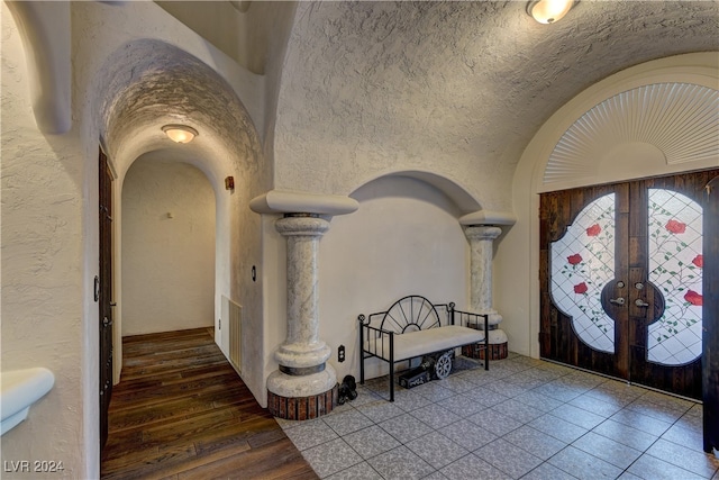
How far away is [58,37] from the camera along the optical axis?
1.21 metres

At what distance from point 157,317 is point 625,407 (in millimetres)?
6121

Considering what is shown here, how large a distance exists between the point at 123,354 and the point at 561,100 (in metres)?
6.10

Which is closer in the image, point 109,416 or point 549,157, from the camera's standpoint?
point 109,416

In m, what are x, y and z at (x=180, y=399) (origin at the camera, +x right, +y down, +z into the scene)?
(-1.61, 1.44, 2.92)

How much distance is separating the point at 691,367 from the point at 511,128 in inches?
109

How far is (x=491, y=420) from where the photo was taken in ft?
8.23

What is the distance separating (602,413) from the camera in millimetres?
2650

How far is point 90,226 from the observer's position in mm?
1567

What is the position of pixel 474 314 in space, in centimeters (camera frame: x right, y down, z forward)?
(138, 89, 388)

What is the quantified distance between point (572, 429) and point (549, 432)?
0.62 feet

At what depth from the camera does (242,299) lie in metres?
3.34

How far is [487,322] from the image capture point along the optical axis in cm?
360

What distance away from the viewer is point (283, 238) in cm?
279

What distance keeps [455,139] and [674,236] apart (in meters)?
2.15

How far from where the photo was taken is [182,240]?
5.56 meters

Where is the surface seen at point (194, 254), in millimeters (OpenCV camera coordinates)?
(-2872, 255, 5660)

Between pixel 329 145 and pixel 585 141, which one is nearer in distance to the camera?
pixel 329 145

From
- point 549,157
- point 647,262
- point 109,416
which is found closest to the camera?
point 109,416

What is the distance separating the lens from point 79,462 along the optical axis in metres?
1.35

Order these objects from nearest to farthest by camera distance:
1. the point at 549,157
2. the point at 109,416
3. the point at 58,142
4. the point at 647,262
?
1. the point at 58,142
2. the point at 109,416
3. the point at 647,262
4. the point at 549,157

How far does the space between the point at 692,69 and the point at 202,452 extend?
488 centimetres
